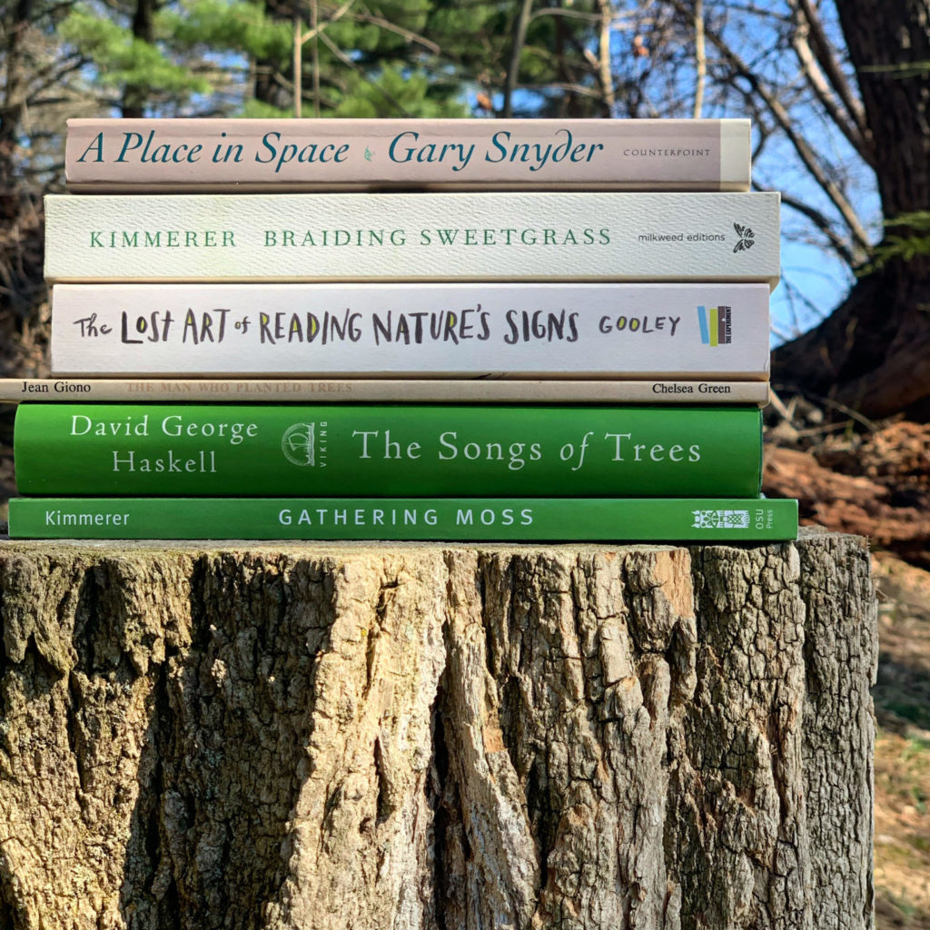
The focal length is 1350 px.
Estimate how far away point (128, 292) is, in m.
0.396
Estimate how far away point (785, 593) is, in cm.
38.7
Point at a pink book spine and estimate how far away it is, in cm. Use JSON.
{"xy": [404, 156], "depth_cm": 39.8}
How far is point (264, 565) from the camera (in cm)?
36.8
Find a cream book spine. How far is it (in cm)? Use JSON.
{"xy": [414, 237], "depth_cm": 39.7}
